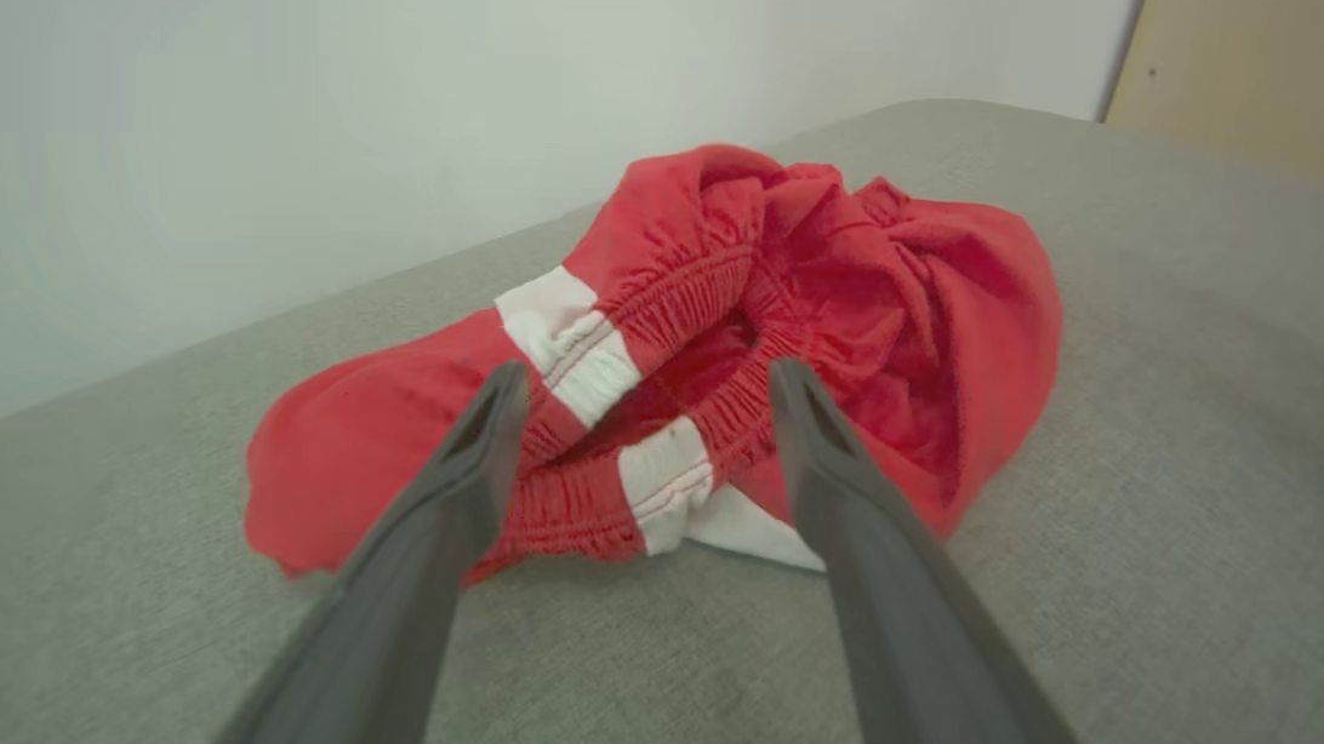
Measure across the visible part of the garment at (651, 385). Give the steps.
True size ~ 10.9 cm
Edges: (642, 160), (659, 553)
Size in the image = sqrt((659 - 642)**2 + (553 - 160)**2) = 393 px
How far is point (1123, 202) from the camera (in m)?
0.32
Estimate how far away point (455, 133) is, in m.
0.48
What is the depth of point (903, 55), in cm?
75.6
